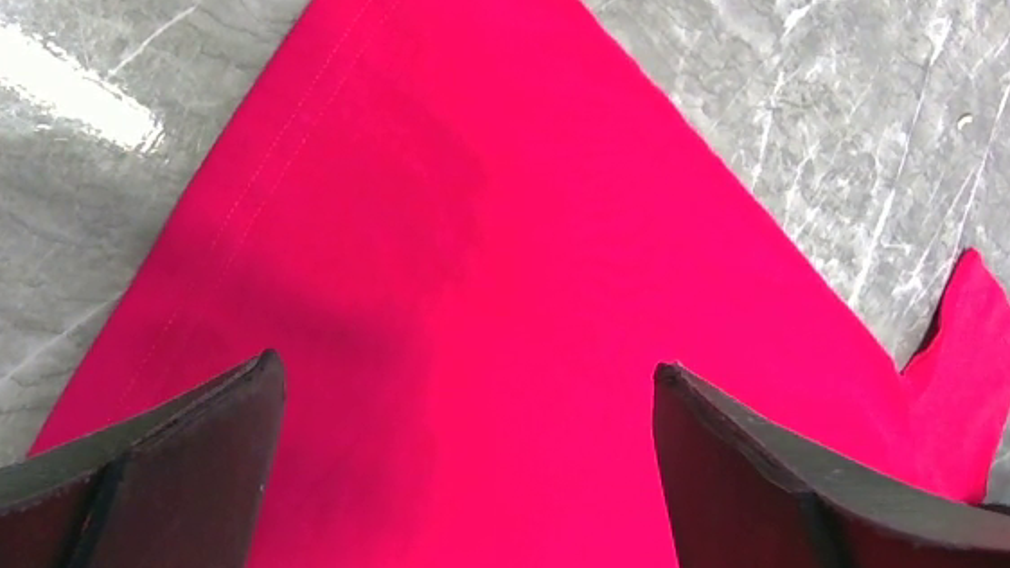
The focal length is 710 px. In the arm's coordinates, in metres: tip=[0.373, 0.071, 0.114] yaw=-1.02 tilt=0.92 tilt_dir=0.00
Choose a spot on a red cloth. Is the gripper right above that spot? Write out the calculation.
Red cloth: pixel (453, 207)
Going straight down, the gripper lands at: (308, 310)
Error right in the image ~ 0.055 m
Error up in the image ~ 0.033 m
Image right, in the arm's axes = (cos(yaw), sin(yaw)) = (cos(-1.02), sin(-1.02)) = (0.523, -0.852)
Image up, in the arm's axes = (-sin(yaw), cos(yaw)) = (0.852, 0.523)
Move = error right * image right + error up * image up = 0.055 * (0.523, -0.852) + 0.033 * (0.852, 0.523) = (0.057, -0.030) m
Target = tip + move = (0.373, 0.071) + (0.057, -0.030) = (0.430, 0.041) m
Distance to move = sqrt(0.057**2 + (-0.030)**2) = 0.064 m
Lined up (within 0.02 m)? 0.064 >= 0.02, so no
